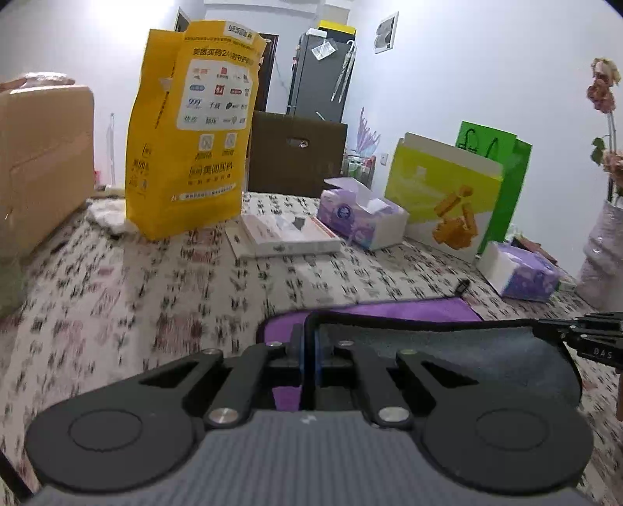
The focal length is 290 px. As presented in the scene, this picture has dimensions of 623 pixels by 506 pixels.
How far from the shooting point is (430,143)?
485 mm

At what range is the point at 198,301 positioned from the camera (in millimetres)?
292

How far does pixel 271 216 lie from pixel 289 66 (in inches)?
177.18

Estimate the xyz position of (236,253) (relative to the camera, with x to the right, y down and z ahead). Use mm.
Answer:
(-100, -9, 387)

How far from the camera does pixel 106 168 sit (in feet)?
7.155

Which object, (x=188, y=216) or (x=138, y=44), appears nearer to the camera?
(x=188, y=216)

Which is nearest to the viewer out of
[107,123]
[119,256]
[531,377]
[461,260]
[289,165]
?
[531,377]

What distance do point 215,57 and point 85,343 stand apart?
13.86 inches

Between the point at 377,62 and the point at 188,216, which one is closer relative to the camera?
the point at 188,216

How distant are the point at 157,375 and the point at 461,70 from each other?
5.199 ft

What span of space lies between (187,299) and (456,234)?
469 millimetres

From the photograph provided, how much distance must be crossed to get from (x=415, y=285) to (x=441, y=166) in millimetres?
235

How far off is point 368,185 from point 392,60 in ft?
3.312

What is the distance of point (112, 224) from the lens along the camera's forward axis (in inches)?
14.37

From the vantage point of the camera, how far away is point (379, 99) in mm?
1993

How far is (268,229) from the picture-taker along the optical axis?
1.378 feet

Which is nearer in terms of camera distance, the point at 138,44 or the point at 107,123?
the point at 138,44

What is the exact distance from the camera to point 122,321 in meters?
0.239

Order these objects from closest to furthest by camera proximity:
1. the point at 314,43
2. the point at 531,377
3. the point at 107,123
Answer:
the point at 531,377, the point at 107,123, the point at 314,43

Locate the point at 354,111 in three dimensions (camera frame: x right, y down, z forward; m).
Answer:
(0.418, -1.420, 2.511)

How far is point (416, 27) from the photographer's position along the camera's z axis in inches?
53.55

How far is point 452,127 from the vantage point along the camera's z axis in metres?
1.188

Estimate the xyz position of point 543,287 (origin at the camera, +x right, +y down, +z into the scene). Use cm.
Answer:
(41.6, 4.8, 39.5)
